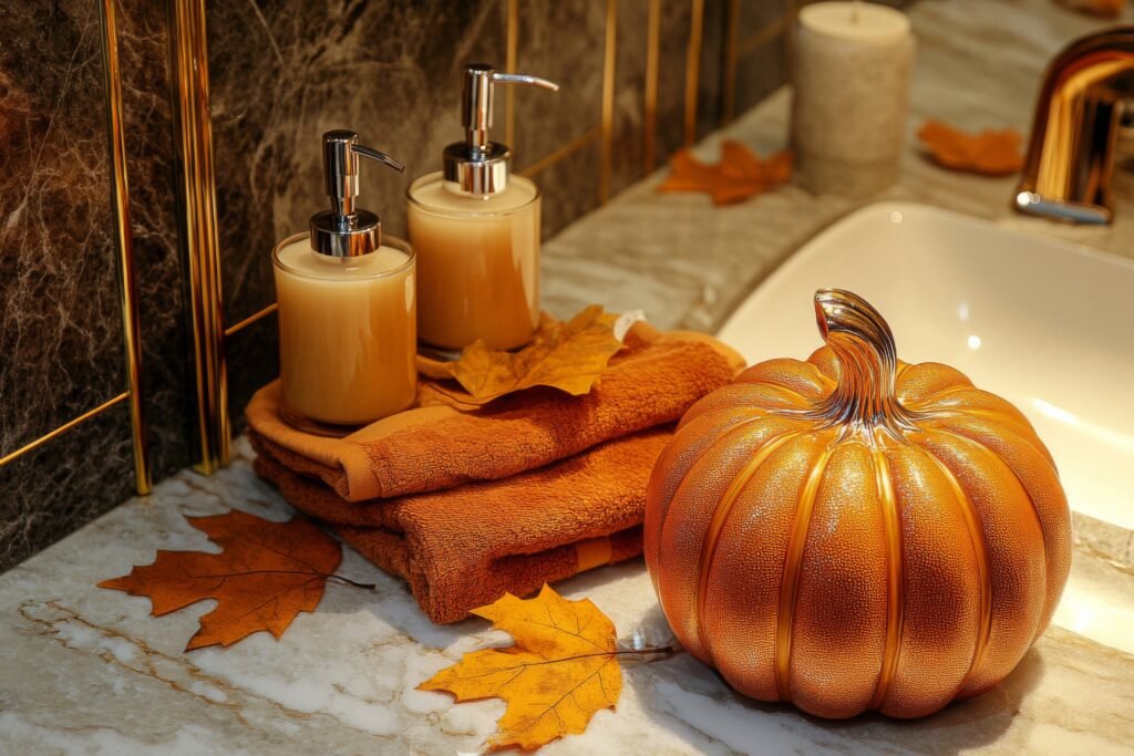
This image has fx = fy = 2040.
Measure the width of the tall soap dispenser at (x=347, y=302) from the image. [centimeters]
My estimate is 7.5cm.
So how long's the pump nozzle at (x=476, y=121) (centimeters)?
My estimate is 7.2cm.
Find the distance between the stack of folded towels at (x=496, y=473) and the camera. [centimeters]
That's 110.7cm.
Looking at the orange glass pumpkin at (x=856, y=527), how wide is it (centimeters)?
About 19.6cm across.
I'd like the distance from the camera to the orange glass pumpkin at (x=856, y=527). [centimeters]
The depth is 96.9cm.
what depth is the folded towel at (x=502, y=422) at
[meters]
1.130m or so.
